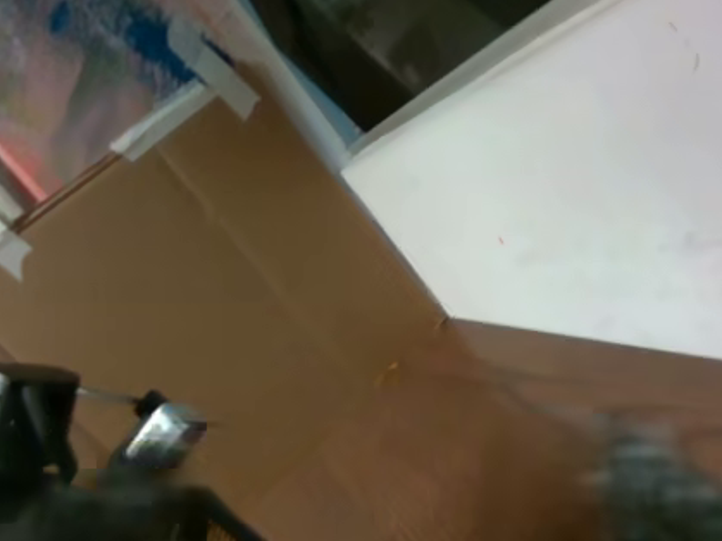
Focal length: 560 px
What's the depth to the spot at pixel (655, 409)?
54.9 centimeters
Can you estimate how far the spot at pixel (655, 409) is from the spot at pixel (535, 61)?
35.6 centimeters
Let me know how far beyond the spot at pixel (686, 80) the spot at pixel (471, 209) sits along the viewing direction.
35.7 centimeters
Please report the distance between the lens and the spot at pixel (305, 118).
102.6 centimeters
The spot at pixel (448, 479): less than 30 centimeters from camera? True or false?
false
